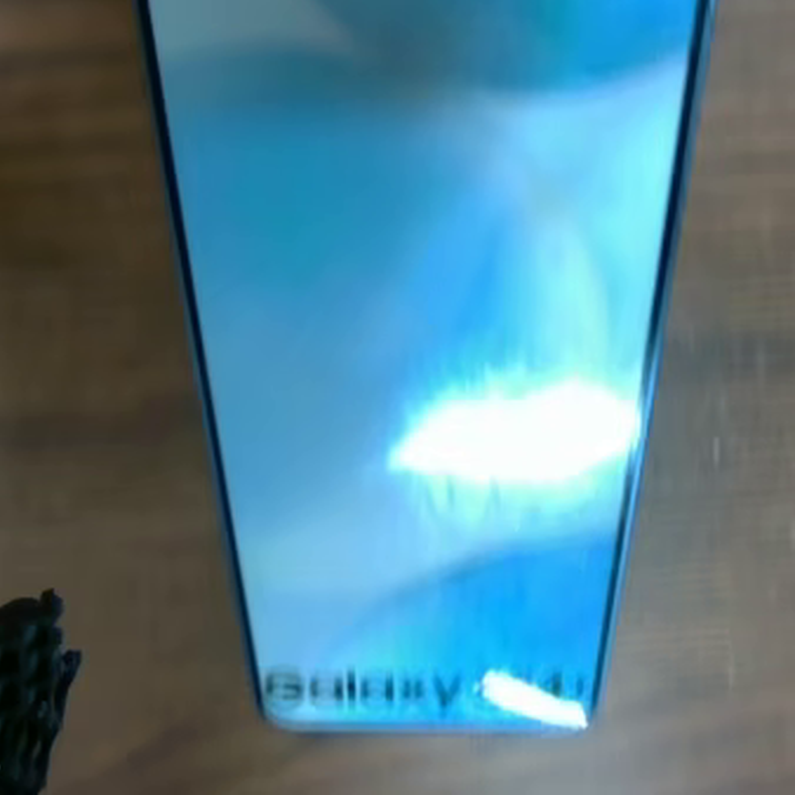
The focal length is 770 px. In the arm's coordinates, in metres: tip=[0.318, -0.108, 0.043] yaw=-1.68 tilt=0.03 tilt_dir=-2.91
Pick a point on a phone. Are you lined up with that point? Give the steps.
Phone: at (424, 99)
Spot straight below the gripper: (423, 437)
Offset right in the image ≈ 0.000 m
Offset up in the image ≈ 0.057 m
Image right, in the arm's axes = (cos(yaw), sin(yaw)) = (cos(-1.68), sin(-1.68)) = (-0.109, -0.994)
Image up, in the arm's axes = (-sin(yaw), cos(yaw)) = (0.994, -0.109)
Move = offset right × image right + offset up × image up = 0.000 × (-0.109, -0.994) + 0.057 × (0.994, -0.109) = (0.057, -0.006) m
Target = tip + move = (0.318, -0.108) + (0.057, -0.006) = (0.375, -0.114) m
Length of the move = √(0.057² + (-0.006)²) = 0.057 m
Lined up (within 0.02 m)? 0.057 ≥ 0.02, so no
